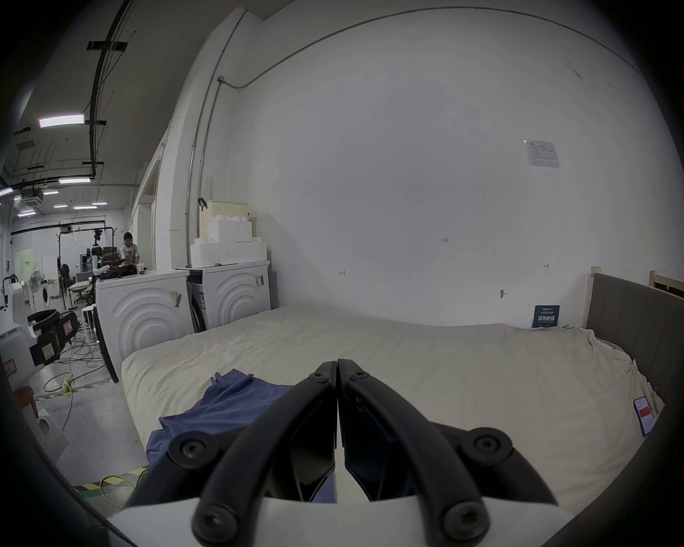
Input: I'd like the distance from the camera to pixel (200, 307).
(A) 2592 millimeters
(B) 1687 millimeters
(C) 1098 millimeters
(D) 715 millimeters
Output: C
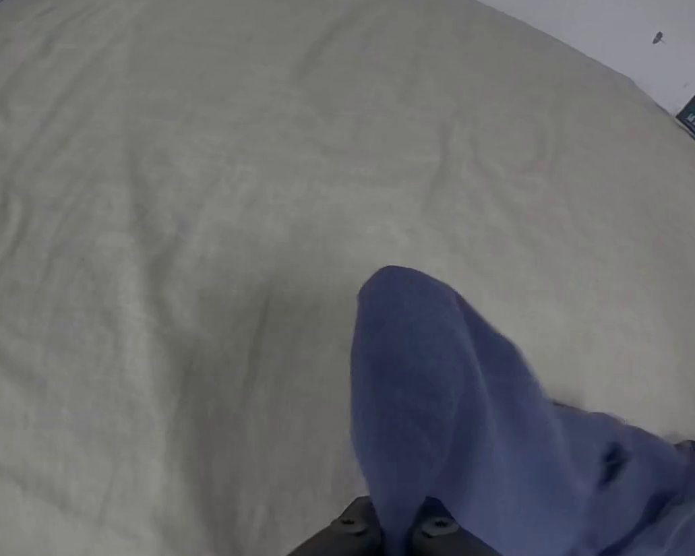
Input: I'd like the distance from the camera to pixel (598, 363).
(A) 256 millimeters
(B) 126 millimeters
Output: A
